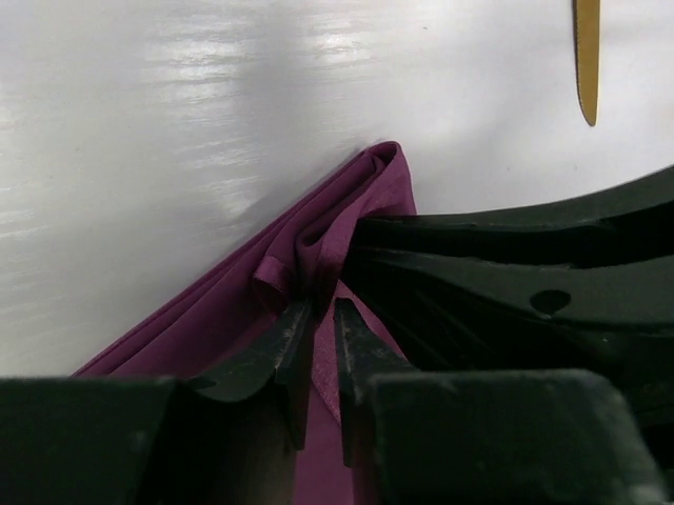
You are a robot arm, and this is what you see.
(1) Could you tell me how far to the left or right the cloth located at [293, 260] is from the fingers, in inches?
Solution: left by 0.4 inches
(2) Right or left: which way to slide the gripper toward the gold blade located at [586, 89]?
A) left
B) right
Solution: B
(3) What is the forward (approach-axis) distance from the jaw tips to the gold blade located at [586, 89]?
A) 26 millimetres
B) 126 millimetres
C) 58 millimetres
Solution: B
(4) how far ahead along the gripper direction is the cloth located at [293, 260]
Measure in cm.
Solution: 0.8 centimetres
